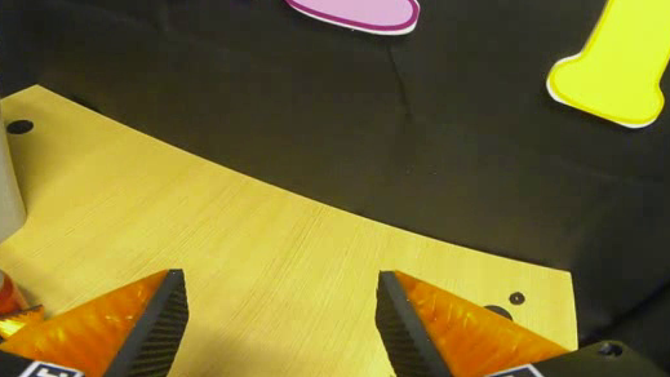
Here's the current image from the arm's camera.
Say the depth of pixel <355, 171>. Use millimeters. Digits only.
551
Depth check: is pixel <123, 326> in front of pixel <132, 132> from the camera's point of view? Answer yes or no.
Yes.
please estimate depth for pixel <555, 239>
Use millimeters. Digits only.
536
